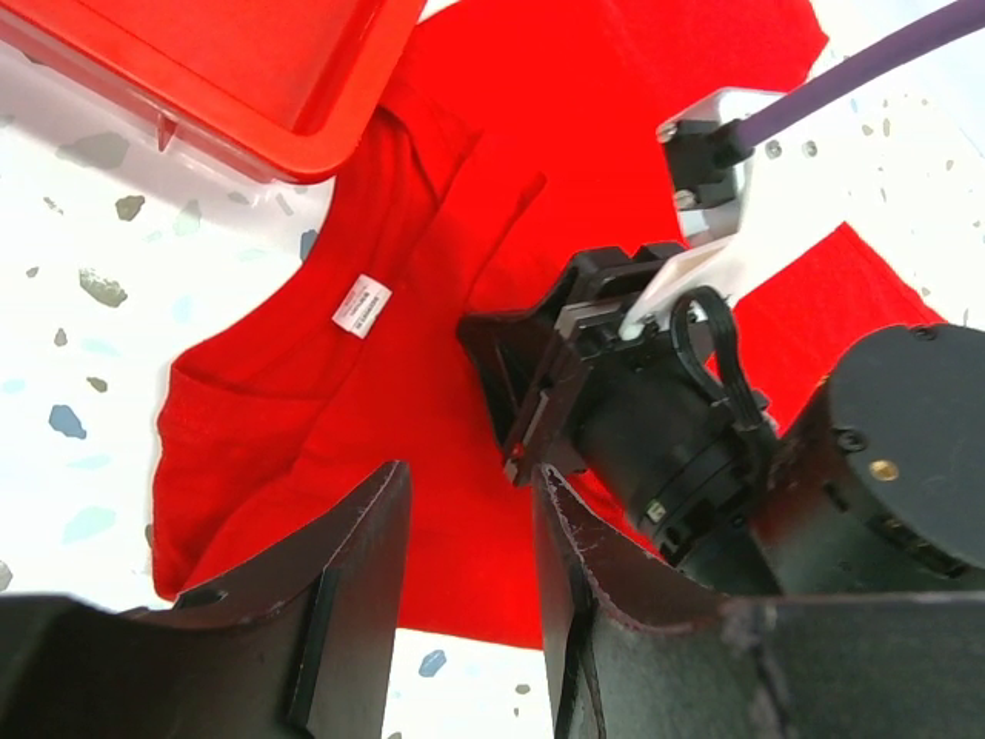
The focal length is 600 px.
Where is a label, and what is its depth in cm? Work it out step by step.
Pixel: (363, 304)
Opposite edges: (347, 329), (377, 282)
Size in the image = sqrt((377 - 347)^2 + (329 - 282)^2) = 56 px
Real size: about 2.5 cm
Distance from the camera = focal length * real size / size in the image = 600 * 2.5 / 56 = 26.8 cm
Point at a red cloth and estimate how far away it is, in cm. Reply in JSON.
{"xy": [508, 157], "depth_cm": 32.1}
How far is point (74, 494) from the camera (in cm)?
23.1
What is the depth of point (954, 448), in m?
0.119
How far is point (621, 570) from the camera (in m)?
0.082
